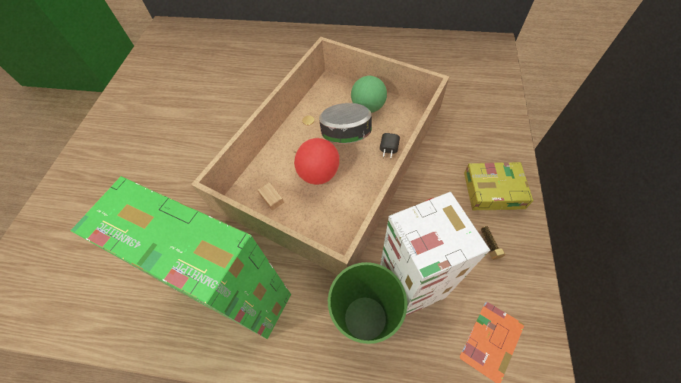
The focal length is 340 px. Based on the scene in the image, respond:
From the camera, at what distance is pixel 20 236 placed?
1.818 ft

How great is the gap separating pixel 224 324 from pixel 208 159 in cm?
29.4

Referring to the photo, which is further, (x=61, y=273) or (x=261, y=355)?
(x=61, y=273)

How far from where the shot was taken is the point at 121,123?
0.672 meters

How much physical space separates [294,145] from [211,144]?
0.514 feet

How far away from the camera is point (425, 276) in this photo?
30.4 cm

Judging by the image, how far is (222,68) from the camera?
0.742 metres

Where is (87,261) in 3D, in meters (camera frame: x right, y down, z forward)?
(-0.391, 0.109, 0.527)

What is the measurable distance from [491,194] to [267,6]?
0.649 metres

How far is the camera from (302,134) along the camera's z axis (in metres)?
0.633

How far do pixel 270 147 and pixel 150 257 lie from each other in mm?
356

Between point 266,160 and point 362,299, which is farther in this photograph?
point 266,160

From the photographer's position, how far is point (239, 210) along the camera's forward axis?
1.578ft

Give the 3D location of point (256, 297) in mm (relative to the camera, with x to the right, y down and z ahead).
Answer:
(-91, 114, 368)

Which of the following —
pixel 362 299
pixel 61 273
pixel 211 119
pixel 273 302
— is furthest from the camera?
pixel 211 119

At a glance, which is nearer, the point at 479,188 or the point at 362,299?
the point at 362,299

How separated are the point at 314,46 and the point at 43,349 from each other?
634 mm

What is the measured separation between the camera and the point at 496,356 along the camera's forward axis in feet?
1.431

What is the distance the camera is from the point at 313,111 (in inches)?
26.08

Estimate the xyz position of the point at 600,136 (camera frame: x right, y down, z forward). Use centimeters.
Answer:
(59.0, -12.5, 77.5)

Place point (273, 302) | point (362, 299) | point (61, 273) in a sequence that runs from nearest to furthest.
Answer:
point (273, 302) < point (362, 299) < point (61, 273)

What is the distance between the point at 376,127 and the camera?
0.635 metres

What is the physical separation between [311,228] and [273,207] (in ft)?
0.234
